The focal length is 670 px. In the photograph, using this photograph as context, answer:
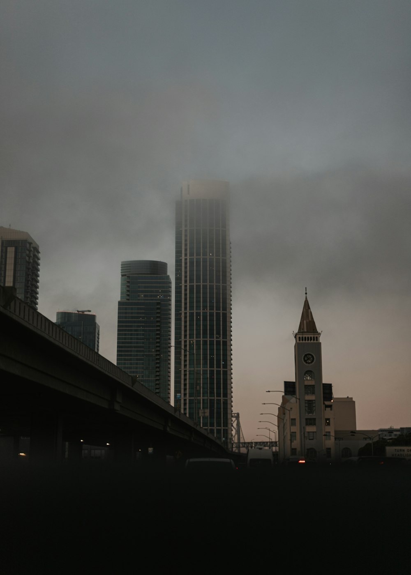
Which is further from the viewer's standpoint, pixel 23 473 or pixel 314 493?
pixel 23 473

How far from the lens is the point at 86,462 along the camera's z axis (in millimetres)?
46469

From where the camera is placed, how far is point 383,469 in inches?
1270

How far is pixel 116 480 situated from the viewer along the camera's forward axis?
21797mm

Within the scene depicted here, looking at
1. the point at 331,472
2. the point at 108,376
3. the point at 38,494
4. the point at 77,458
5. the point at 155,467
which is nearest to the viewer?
the point at 38,494

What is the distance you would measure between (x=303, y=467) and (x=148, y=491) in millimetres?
21844

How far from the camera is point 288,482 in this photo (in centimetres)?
2261

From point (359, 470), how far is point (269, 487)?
13.3 m

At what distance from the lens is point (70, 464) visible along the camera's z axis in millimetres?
34531

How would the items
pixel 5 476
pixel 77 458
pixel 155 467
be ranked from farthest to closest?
1. pixel 77 458
2. pixel 155 467
3. pixel 5 476

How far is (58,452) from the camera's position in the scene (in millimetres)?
48844

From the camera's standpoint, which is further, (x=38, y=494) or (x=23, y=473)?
(x=23, y=473)

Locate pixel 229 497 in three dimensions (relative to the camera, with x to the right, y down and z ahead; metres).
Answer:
(0.59, 5.06, 16.11)

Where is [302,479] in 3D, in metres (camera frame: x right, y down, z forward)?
(3.51, 6.95, 24.14)

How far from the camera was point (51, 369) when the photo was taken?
119 ft

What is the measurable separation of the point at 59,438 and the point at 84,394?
8.95m

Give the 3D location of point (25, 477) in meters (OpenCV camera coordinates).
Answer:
(-6.19, 6.56, 23.00)

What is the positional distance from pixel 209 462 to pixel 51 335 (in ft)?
39.2

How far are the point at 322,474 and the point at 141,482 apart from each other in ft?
31.8

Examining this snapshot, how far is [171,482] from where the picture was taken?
799 inches

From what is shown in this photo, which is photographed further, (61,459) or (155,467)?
(61,459)

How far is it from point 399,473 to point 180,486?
44.0 ft

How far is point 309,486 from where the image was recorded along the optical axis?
20.5 m
